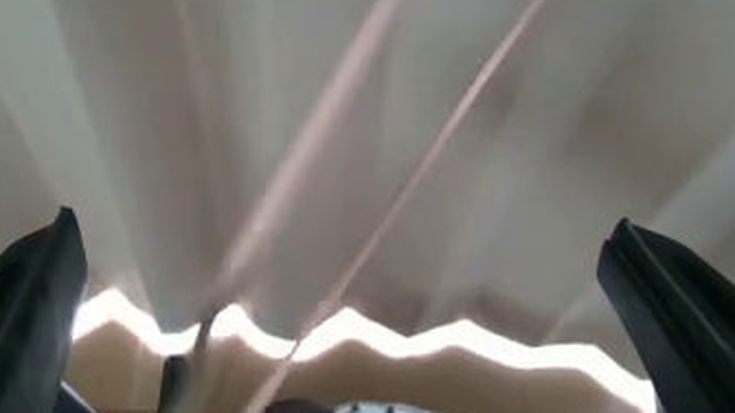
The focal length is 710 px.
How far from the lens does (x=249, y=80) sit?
1.947ft

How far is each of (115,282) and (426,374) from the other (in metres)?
0.509

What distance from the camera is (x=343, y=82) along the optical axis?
1.981 feet

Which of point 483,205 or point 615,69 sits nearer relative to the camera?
point 615,69

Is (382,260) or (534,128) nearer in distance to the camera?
(534,128)

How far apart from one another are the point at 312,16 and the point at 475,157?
0.239m

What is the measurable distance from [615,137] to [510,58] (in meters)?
0.151

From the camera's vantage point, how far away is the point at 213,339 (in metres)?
1.113

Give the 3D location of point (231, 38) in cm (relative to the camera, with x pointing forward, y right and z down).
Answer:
(55.0, -10.5, -12.8)

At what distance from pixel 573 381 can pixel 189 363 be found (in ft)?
2.035

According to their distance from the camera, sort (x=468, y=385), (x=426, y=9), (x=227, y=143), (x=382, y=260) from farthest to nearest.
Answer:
(x=468, y=385), (x=382, y=260), (x=227, y=143), (x=426, y=9)

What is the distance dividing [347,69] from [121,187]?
0.265m

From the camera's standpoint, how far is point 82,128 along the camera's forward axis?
0.602 m

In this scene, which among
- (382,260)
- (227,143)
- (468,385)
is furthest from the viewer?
(468,385)

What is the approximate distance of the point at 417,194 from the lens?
767mm

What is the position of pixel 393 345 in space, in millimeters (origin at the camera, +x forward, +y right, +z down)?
(1138, 42, 225)

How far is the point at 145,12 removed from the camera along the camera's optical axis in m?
0.513

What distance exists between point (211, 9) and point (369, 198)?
0.312 m

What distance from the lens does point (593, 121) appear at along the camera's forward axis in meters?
0.643

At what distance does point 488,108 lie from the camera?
63.2 cm

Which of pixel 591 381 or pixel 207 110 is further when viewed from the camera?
pixel 591 381

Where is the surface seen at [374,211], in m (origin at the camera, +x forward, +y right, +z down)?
(0.799, 0.006, 0.007)

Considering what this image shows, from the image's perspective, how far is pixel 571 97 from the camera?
2.012ft
